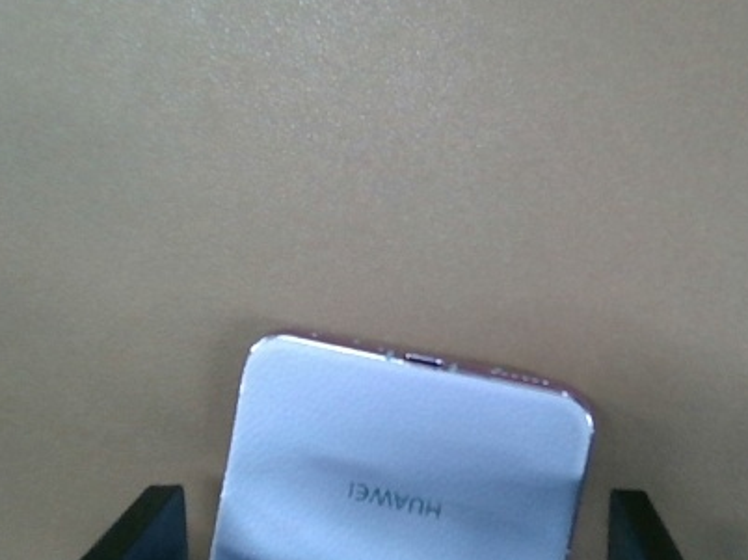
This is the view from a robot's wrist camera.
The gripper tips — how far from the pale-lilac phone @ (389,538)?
1.1 cm.
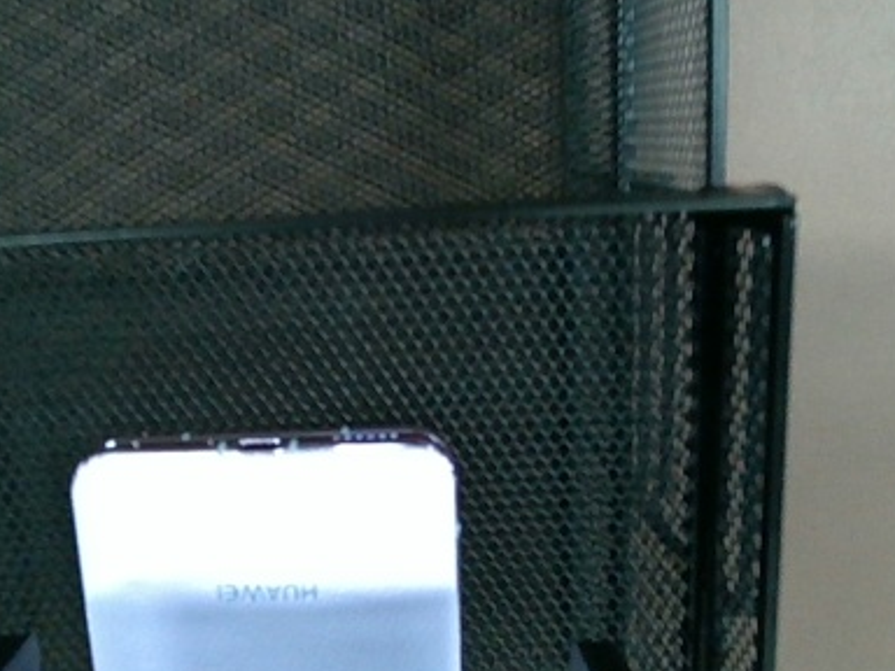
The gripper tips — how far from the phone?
1.8 cm.
